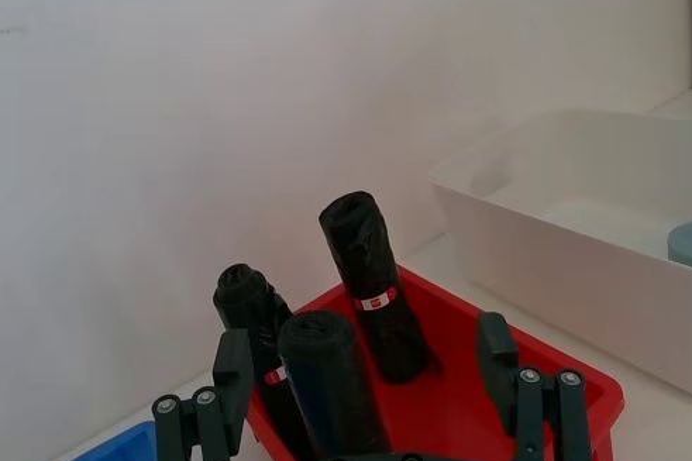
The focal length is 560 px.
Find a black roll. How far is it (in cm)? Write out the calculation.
Pixel: (353, 222)
Opposite edges: (351, 297), (399, 279)
Size in pixels = sqrt((399 - 351)^2 + (297 - 279)^2) = 51 px
Physical size: about 3.8 cm
Depth = focal length * physical size / size in pixels = 560 * 3.8 / 51 = 41.7 cm
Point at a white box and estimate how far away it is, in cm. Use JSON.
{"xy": [561, 206], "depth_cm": 61.6}
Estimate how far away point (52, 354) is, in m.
0.47
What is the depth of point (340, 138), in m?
0.57
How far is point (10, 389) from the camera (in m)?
0.46
